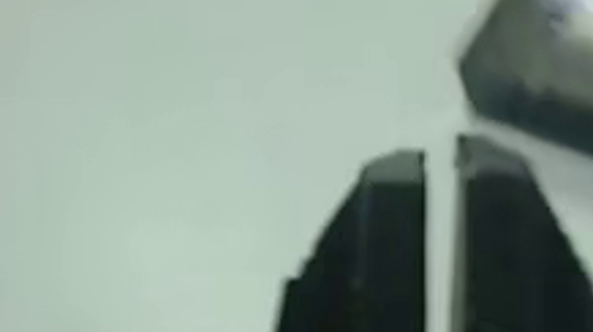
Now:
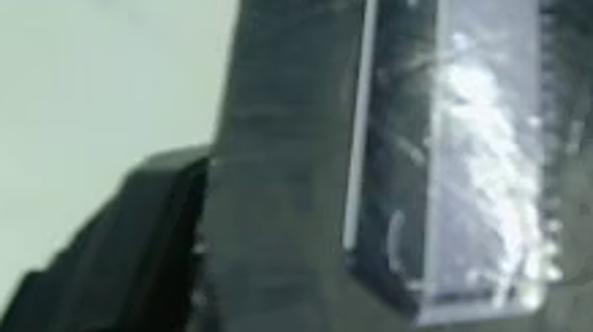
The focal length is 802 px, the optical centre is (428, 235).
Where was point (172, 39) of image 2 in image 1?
out of view
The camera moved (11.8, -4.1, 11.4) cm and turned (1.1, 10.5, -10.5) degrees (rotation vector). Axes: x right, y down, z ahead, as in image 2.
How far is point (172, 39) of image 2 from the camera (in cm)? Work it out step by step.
Same point in image 1: out of view, so can't triangulate
Depth by eye: about 12.8 cm
